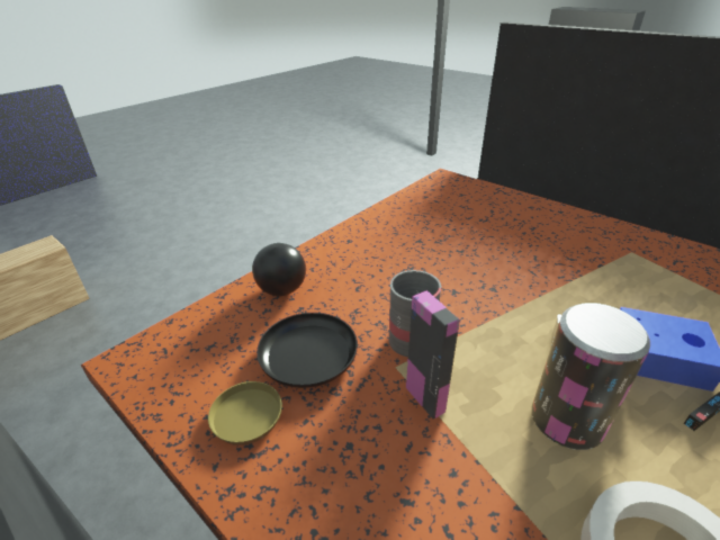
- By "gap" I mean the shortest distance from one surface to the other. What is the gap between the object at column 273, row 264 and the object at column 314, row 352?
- 4.1 centimetres
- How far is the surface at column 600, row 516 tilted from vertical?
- 90°
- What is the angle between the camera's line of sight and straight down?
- 55°
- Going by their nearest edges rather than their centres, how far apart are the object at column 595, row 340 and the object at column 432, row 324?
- 8.1 centimetres
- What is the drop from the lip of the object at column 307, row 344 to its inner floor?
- 1.3 centimetres
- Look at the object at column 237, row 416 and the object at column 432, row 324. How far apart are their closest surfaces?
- 12.7 centimetres
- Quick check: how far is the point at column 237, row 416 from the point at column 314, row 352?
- 10.7 centimetres
